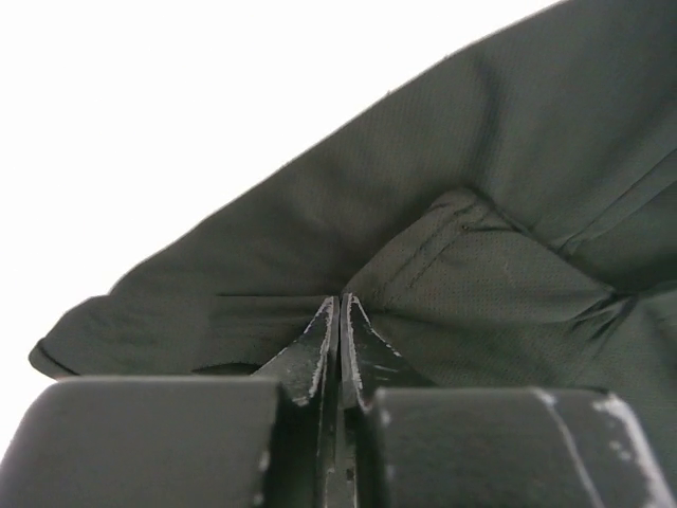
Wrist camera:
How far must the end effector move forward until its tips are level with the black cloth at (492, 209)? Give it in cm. 3.2 centimetres
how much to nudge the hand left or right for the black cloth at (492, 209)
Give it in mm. 58 millimetres right
